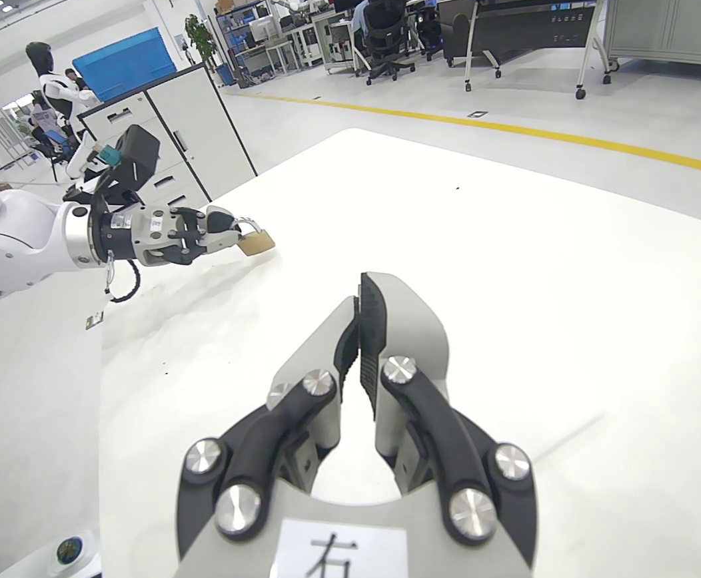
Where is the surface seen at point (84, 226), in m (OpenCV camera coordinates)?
(-0.296, -0.070, 0.336)

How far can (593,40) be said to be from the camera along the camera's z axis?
1965mm

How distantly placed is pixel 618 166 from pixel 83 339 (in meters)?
3.106

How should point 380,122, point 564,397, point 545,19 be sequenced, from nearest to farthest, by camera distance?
point 564,397 < point 545,19 < point 380,122

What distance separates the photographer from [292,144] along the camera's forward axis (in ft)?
10.320

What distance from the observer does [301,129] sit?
3450 mm

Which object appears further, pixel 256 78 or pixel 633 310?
pixel 256 78

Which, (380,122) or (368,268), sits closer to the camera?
(368,268)

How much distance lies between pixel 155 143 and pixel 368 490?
15.46 inches

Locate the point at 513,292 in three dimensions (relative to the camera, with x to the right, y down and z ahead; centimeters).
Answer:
(14.7, 0.4, 28.8)

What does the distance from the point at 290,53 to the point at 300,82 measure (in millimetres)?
547

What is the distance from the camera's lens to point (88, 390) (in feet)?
4.898

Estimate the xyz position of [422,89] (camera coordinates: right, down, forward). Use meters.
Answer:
(0.761, -2.073, 3.352)

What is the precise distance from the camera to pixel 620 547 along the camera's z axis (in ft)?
0.498

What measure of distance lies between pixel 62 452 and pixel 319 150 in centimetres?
167.3

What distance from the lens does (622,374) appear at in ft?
0.699

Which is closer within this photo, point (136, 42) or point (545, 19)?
point (136, 42)

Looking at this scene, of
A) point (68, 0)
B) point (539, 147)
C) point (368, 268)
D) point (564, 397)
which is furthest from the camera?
point (68, 0)

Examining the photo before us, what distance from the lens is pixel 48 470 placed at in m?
1.211

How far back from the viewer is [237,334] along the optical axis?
359 millimetres

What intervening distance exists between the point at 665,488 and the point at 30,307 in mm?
3641

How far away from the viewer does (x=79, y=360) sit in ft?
5.528

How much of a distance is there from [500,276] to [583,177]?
1708mm
